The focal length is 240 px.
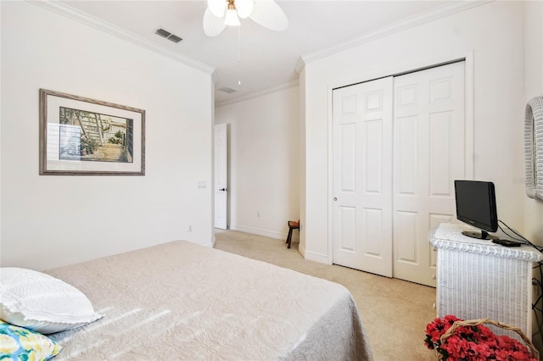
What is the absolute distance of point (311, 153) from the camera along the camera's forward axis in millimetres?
3273

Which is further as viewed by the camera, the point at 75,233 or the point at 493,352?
the point at 75,233

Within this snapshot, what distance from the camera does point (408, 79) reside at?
8.55 ft

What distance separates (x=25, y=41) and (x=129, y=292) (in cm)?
246

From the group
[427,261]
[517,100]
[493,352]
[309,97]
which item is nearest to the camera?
[493,352]

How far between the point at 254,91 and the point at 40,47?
9.65 ft

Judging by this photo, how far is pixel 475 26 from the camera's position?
87.5 inches

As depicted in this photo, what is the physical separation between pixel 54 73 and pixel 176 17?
4.18 feet

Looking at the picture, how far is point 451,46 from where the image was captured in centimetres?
233

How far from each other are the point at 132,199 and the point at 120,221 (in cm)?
27

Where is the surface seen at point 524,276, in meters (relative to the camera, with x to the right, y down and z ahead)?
(1.46, 0.55, 1.38)

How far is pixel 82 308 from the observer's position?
3.13 feet

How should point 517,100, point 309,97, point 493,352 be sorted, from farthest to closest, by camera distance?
point 309,97, point 517,100, point 493,352

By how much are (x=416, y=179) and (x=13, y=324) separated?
3024mm

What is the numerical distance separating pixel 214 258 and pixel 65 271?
0.87m

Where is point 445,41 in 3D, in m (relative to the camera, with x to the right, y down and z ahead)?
(1.71, -1.37, 2.36)

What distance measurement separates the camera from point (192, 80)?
344 centimetres

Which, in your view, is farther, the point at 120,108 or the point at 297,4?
the point at 120,108

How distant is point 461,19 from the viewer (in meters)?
2.28

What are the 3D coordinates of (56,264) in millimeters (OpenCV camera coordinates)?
(-2038, 800, 2275)

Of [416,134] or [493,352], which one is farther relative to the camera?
[416,134]

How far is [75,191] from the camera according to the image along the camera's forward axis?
2.38 meters

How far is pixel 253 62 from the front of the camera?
11.1 ft
